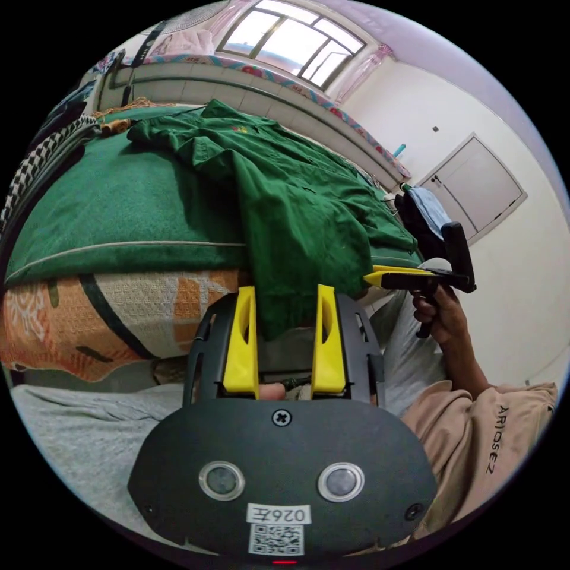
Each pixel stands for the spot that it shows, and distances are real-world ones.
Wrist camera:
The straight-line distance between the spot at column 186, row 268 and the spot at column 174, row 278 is 1.7 cm.
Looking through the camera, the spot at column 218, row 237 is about 16.6 cm away.
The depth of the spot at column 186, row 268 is 14.8 cm.
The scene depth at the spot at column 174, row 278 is 14.5 cm.
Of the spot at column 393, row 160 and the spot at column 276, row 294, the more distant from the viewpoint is the spot at column 393, row 160.
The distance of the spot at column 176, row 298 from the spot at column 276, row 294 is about 10.9 cm.
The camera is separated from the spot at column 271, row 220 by 16.7 cm.
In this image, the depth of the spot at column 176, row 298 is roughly 14.9 cm.
